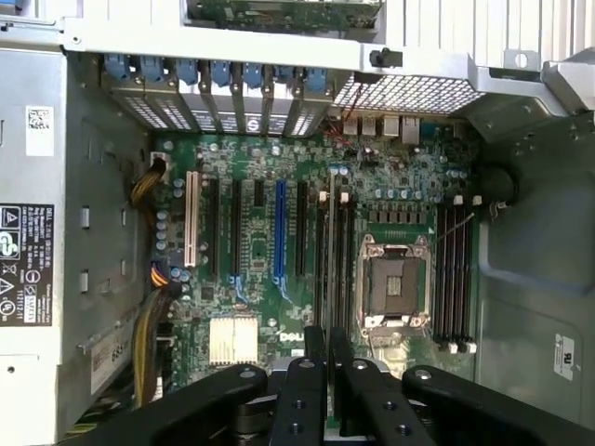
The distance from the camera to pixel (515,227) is 33 cm.
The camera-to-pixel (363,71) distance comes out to 21 cm.
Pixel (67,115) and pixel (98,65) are 5 cm apart.
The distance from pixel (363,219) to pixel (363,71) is 18 cm.
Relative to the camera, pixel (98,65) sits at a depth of 22 cm.
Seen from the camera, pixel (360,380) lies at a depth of 10 cm.
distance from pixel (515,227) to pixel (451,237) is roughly 6 cm
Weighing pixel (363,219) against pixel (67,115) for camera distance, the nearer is pixel (67,115).
